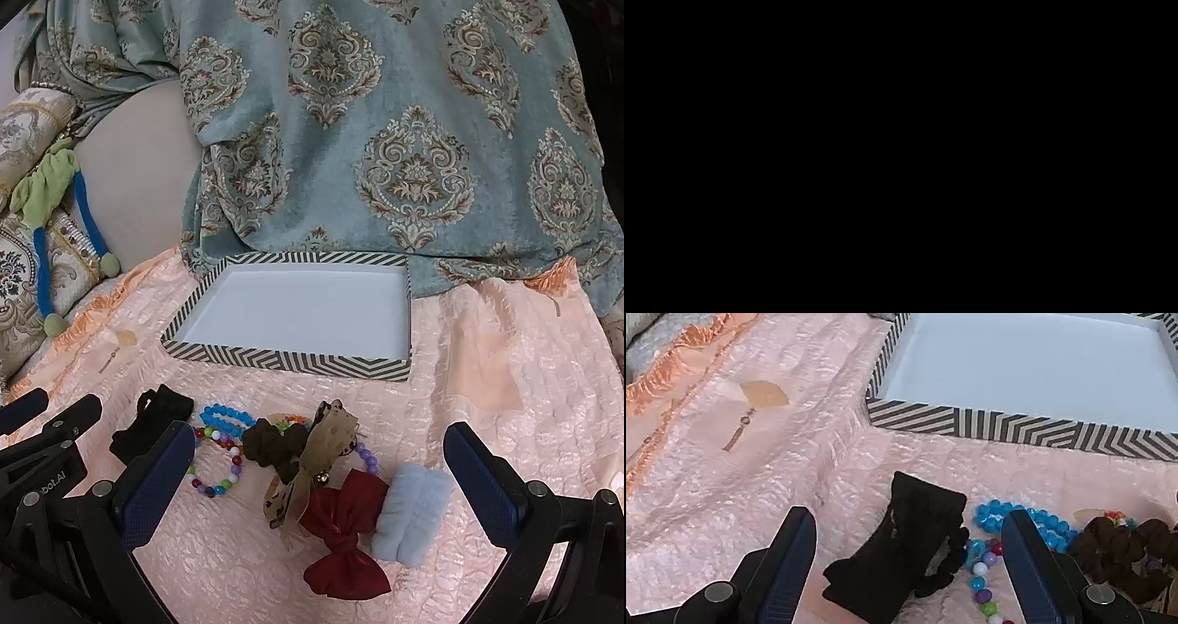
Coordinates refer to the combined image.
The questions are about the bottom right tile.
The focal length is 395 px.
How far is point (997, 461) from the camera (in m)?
0.316
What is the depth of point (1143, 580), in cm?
21.0
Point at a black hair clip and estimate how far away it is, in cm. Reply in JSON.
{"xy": [897, 556], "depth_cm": 23.3}
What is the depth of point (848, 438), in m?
0.335
